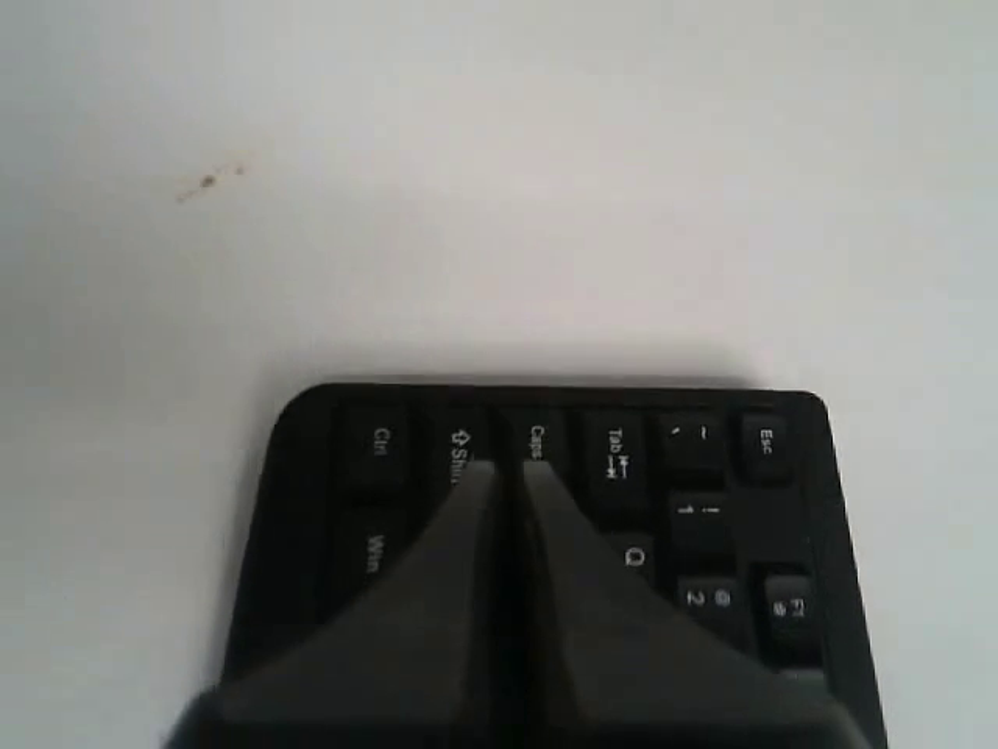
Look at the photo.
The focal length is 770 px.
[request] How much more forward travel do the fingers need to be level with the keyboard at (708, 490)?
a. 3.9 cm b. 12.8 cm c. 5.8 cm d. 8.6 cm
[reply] c
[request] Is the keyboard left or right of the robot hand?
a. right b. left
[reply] a
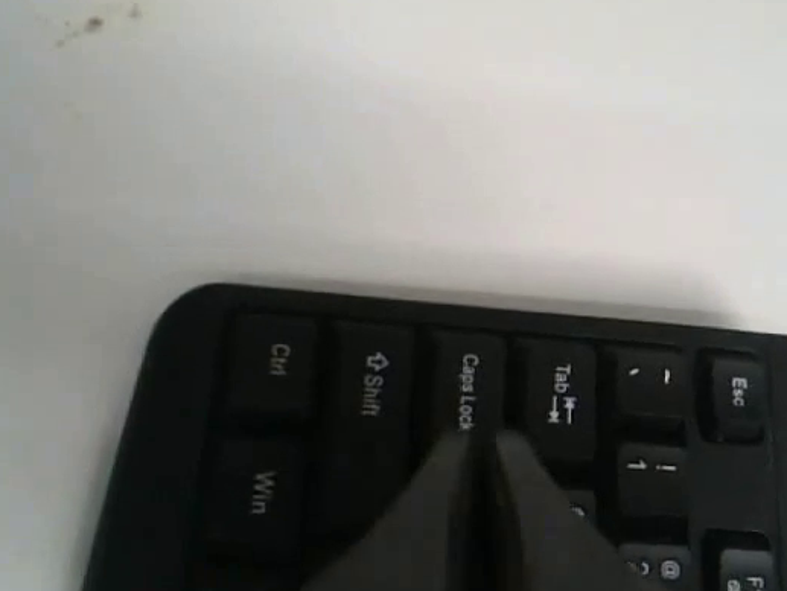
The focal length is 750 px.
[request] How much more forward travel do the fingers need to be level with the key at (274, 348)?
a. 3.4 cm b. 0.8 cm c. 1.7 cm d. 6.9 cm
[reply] a
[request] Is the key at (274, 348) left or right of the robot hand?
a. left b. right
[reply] a
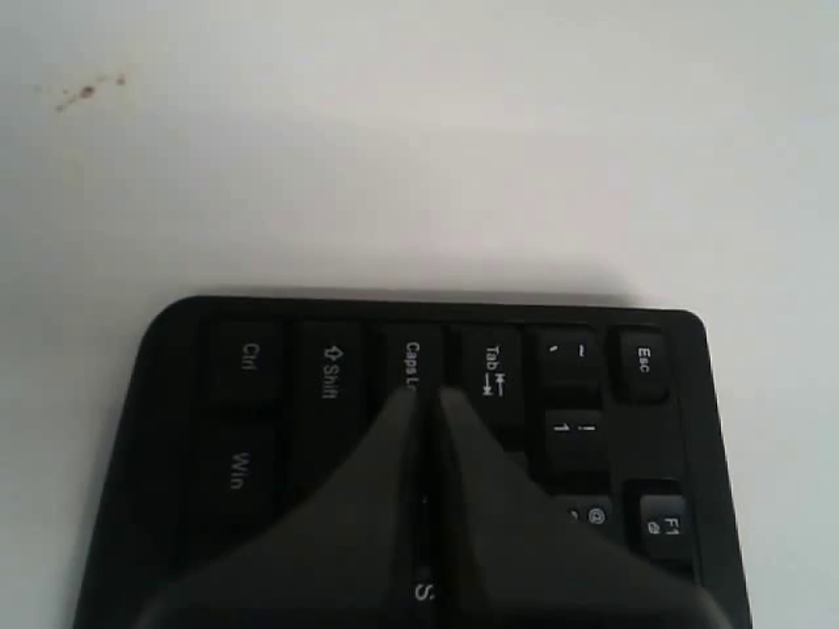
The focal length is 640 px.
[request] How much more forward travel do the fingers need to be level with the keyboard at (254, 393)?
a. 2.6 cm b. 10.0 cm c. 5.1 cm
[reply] a
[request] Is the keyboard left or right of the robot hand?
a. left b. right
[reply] a
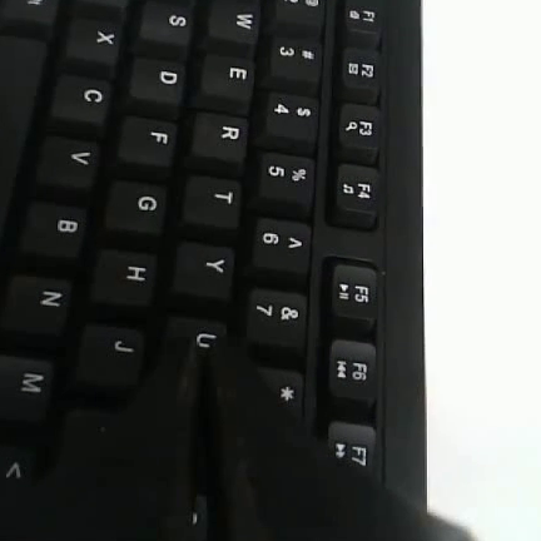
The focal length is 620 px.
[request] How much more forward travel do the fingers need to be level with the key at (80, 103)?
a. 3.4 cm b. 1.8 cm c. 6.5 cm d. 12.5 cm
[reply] c
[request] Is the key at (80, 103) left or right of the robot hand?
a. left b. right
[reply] a
